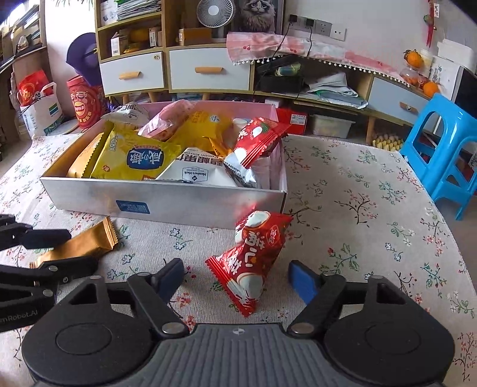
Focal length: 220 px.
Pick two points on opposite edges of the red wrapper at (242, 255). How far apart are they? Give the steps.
True span ≈ 6.1 cm
Endpoints: (227, 292), (262, 211)
Apparent span = √((262 − 227)² + (292 − 211)²) = 88 px
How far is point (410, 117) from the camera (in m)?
0.794
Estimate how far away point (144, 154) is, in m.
0.178
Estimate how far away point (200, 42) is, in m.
0.743
